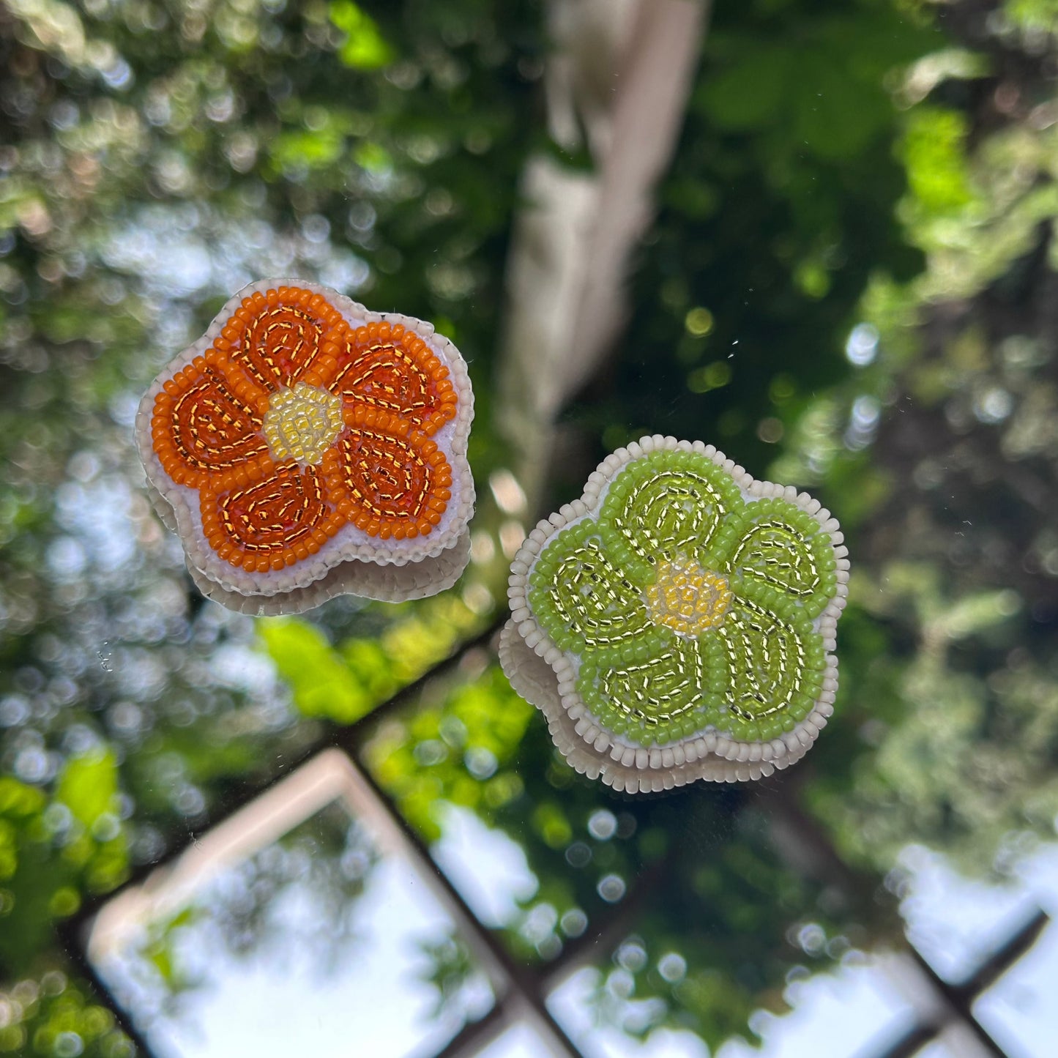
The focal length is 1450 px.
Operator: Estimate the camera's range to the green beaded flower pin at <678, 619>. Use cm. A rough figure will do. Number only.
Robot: 19
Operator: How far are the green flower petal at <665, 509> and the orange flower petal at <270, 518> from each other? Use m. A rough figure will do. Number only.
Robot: 0.05
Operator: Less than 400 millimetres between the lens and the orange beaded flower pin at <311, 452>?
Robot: Yep
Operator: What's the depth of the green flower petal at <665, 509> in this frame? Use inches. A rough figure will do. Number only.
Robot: 7
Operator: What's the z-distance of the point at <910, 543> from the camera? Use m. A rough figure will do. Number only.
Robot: 0.21
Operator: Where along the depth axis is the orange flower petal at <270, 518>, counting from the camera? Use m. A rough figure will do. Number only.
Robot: 0.19
